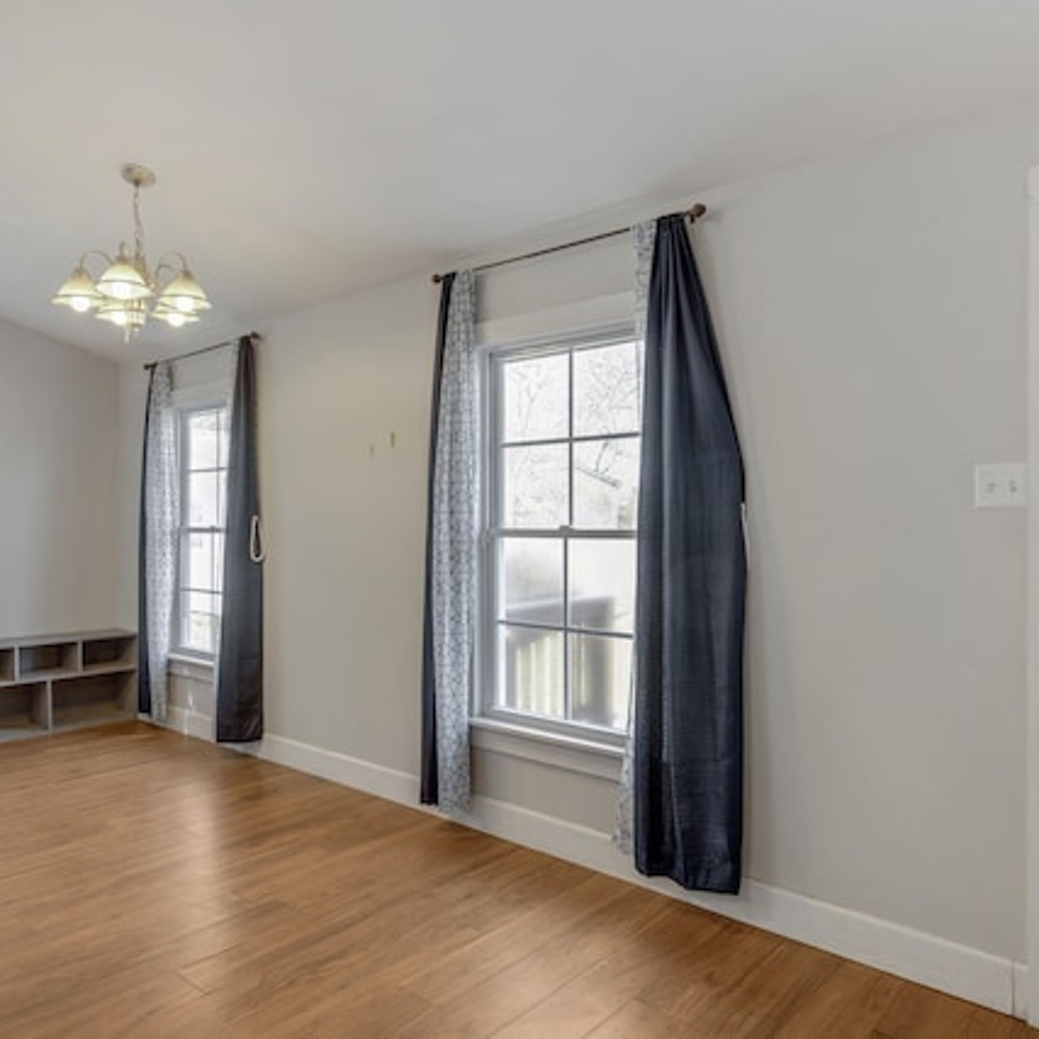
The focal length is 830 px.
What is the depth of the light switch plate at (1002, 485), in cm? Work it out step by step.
Edges: (973, 485), (1025, 485)
True size ~ 14.3 cm
Size in the image = 1025 - 973 = 52 px
Depth = focal length * true size / size in the image = 830 * 14.3 / 52 = 228.2 cm
